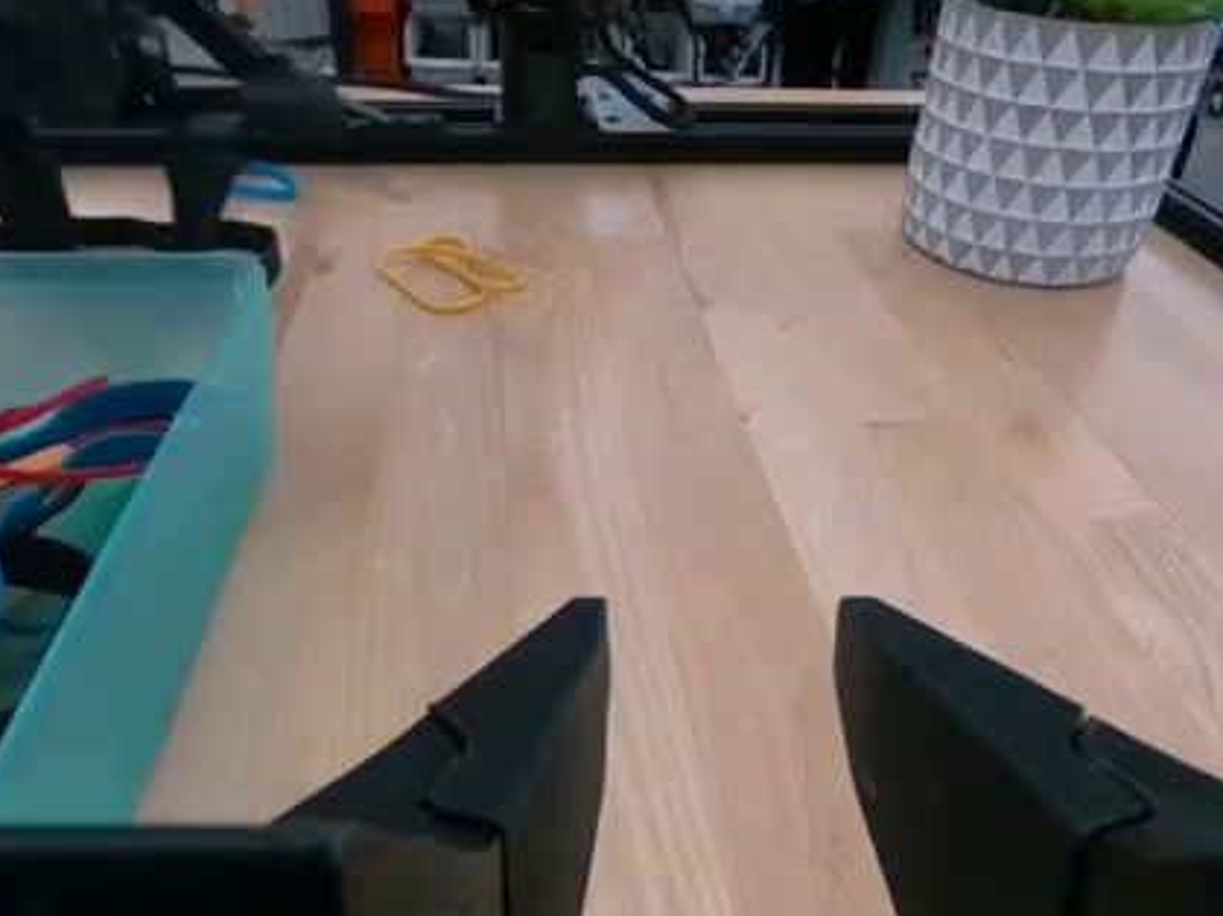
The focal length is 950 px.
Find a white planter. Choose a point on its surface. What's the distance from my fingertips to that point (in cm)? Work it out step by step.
Where the fingertips would meet: at (718, 633), depth ≈ 10.9 cm
White planter: at (1061, 103), depth ≈ 43.2 cm
Forward = object depth - fingertip depth = 43.2 - 10.9 = 32.3 cm
Right of the fingertips ≈ 18.9 cm
Down from the fingertips ≈ -18.8 cm
Distance = sqrt(forward^2 + right^2 + down^2) = sqrt(32.3^2 + 18.9^2 + (-18.8)^2) = 41.9 cm
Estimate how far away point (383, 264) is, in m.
0.475
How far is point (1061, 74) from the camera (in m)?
0.426
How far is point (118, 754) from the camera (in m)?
0.214
